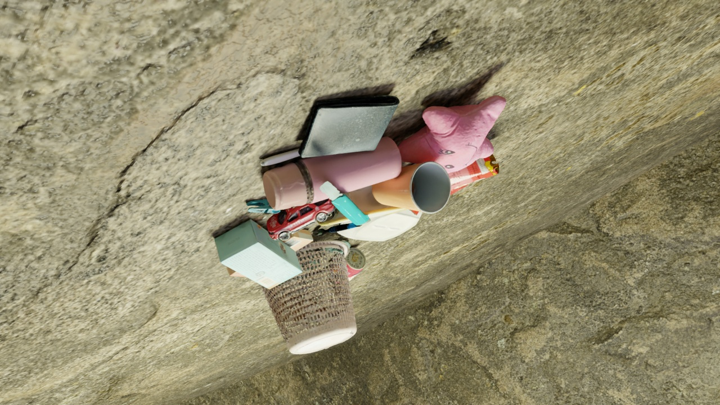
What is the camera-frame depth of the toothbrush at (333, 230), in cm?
98.0
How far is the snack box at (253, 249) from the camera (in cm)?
91.3
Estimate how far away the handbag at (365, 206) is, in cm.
95.2
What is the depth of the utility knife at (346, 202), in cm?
76.6
